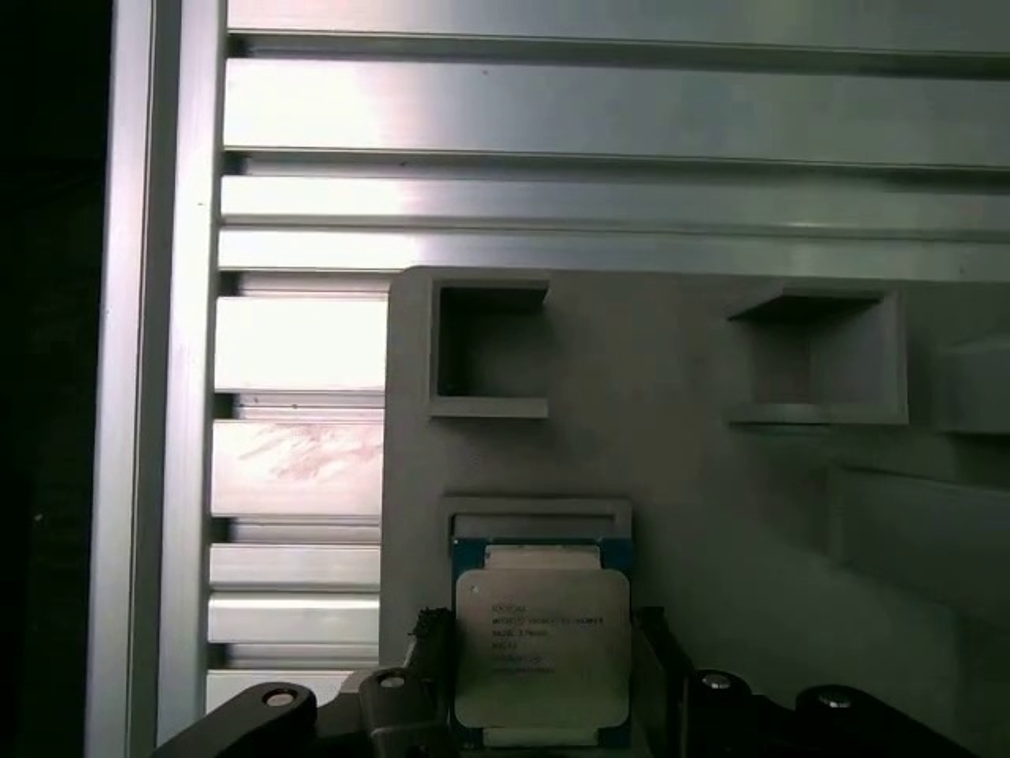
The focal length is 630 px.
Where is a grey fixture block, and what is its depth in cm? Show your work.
Position in the image: (818, 351)
Edges: (731, 354), (905, 354)
Size in pixels = 905 - 731 = 174 px
Real size ≈ 5.0 cm
Depth = focal length · real size / size in pixels = 630 · 5.0 / 174 = 18.1 cm
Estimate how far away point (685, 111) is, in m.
0.21
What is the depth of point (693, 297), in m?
0.20
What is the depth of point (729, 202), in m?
0.21
